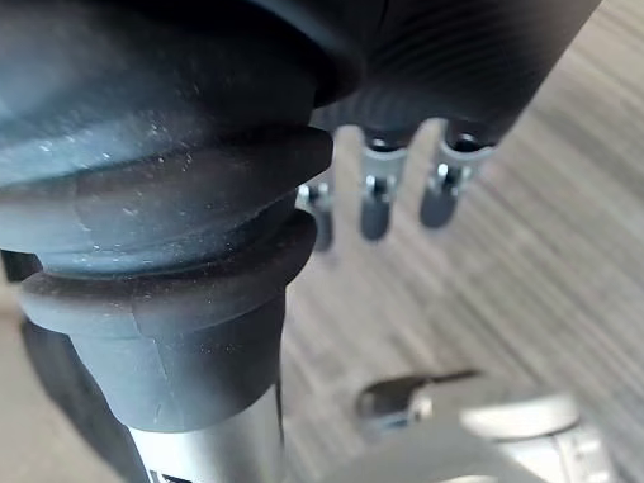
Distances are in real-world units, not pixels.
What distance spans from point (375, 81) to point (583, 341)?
537mm

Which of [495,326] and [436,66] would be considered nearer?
[436,66]

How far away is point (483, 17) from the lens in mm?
73

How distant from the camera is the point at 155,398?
0.254ft

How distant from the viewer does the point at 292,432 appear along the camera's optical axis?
0.562 meters

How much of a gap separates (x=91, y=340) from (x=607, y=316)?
58.3 centimetres

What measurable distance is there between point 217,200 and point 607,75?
2.307ft

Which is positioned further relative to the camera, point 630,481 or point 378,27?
point 630,481

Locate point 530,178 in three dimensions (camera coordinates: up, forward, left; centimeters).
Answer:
(9.0, 55.7, -30.1)

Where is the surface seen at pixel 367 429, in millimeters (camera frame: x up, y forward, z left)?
(-269, 529, -65)

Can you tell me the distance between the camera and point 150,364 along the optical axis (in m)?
0.073

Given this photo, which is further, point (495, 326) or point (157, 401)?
point (495, 326)

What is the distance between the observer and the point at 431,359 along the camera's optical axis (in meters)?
0.529

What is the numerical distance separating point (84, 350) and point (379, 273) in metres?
0.530

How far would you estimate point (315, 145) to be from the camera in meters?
0.074

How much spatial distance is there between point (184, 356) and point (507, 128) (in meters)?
0.104

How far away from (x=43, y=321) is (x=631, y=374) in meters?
0.597

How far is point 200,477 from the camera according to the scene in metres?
0.089

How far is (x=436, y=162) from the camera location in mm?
147

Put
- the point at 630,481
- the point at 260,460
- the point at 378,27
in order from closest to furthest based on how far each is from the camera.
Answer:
the point at 378,27 < the point at 260,460 < the point at 630,481

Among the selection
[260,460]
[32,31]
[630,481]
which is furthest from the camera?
[630,481]

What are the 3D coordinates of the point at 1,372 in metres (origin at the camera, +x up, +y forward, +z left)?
(-0.148, 0.426, 0.362)

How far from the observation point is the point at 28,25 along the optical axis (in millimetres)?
47
